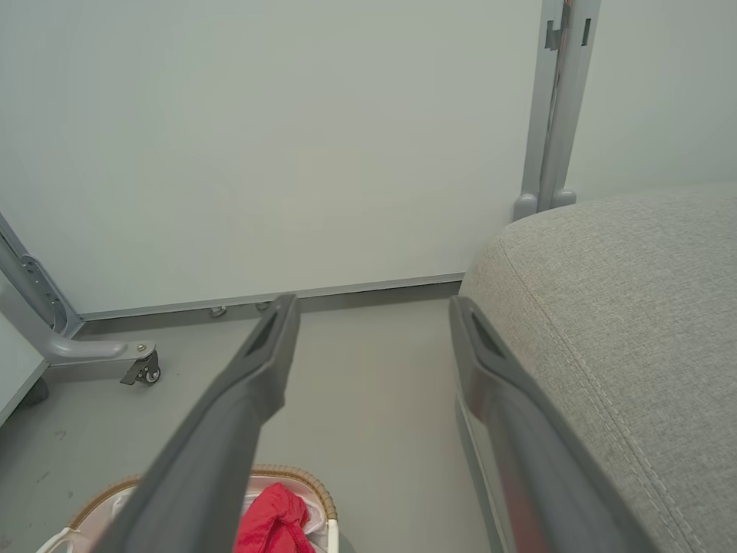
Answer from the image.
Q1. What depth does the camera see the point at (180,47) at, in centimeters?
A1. 53.3 cm.

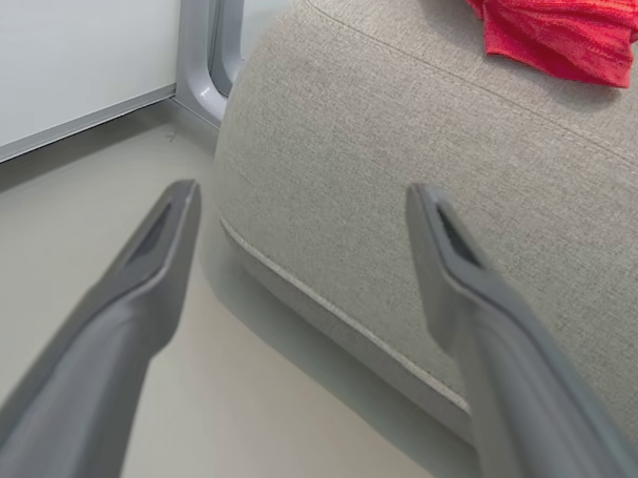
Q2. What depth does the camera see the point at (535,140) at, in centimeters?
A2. 30.5 cm.

